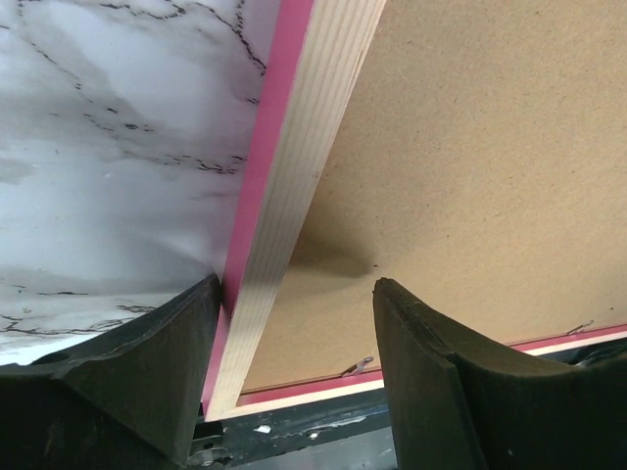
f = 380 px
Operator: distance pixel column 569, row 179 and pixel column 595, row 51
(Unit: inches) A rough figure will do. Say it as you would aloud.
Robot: Two inches.
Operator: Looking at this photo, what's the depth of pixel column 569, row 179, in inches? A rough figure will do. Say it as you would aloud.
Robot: Six inches.
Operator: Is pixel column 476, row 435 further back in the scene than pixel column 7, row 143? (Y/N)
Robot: N.
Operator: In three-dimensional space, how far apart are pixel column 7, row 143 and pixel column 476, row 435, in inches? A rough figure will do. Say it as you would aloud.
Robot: Five inches.
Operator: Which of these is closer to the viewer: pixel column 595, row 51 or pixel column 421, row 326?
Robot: Pixel column 421, row 326.
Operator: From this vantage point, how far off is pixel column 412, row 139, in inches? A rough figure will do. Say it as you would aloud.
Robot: Five inches.
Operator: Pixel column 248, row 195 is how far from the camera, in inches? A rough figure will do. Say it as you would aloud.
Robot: Five inches.
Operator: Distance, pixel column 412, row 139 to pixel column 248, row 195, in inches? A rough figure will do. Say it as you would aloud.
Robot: Two inches.
